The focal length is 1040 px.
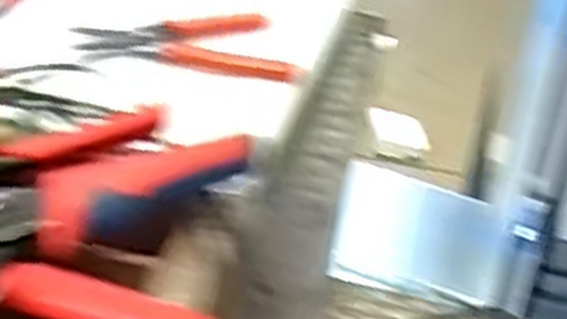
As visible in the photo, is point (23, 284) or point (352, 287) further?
point (352, 287)

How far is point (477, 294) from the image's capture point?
3.866 feet

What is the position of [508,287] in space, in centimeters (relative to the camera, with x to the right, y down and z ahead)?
(25.5, 14.5, 119.6)

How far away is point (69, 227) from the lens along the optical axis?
36.7cm

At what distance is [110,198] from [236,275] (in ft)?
0.196

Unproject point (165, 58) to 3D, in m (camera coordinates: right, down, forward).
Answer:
(-0.078, -0.067, 0.685)

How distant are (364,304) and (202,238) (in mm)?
647

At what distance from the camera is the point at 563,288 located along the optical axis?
2.092 meters

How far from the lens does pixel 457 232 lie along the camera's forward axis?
1139 millimetres

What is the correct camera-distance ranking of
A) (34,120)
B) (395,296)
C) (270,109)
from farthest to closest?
(395,296), (270,109), (34,120)

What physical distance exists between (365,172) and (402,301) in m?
0.135

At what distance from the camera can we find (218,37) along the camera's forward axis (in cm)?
73.7

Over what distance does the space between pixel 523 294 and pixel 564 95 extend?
0.823ft

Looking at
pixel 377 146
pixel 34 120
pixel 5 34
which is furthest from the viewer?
pixel 377 146

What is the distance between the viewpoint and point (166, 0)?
2.904ft

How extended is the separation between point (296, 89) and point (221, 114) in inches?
2.90

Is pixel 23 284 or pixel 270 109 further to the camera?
pixel 270 109

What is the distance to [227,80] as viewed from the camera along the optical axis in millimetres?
684

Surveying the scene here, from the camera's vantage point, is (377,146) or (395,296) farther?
(377,146)

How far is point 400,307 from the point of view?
1037mm

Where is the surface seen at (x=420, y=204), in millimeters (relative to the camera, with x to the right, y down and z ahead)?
(143, 46, 1090)

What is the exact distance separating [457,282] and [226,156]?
78.1 centimetres

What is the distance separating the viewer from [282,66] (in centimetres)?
71.7
